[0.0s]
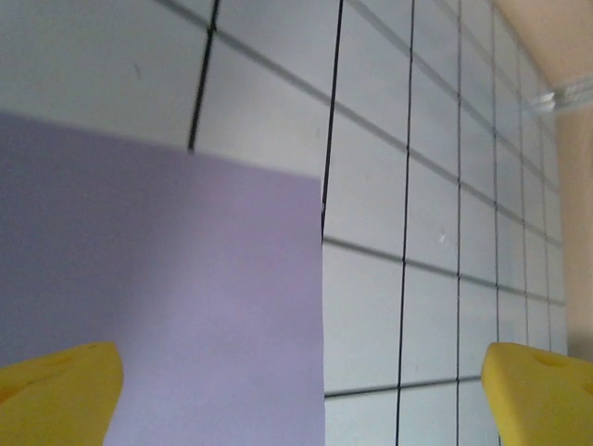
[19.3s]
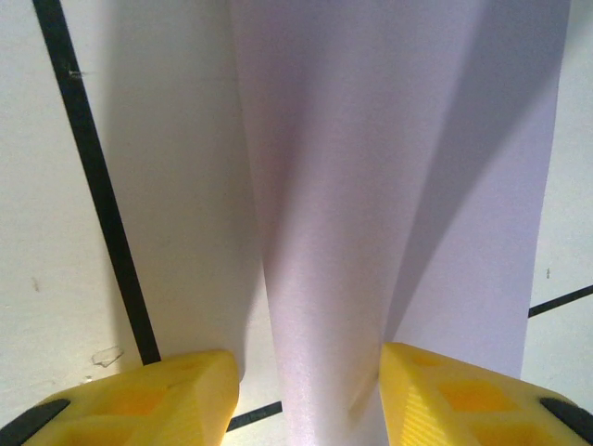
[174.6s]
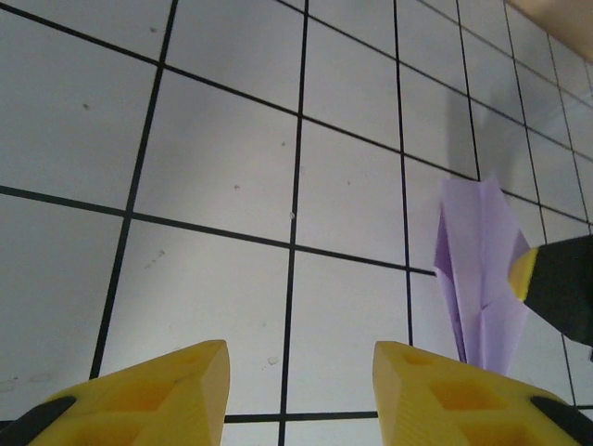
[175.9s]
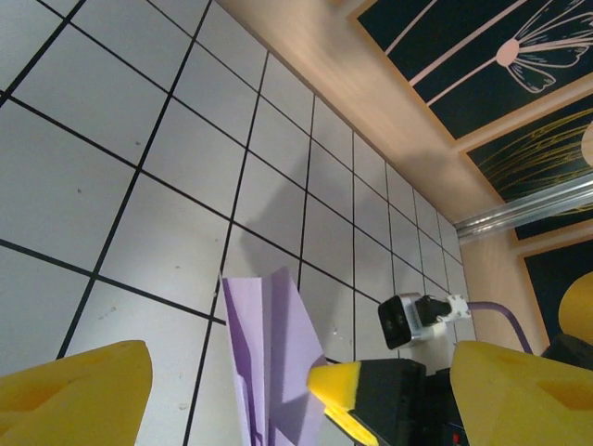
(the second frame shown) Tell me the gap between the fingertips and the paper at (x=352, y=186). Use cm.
Roughly 4.6cm.
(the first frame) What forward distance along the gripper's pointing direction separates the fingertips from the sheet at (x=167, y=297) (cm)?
Approximately 7.1cm.
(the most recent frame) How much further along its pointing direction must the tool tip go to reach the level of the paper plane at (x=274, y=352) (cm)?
12.6cm or so.
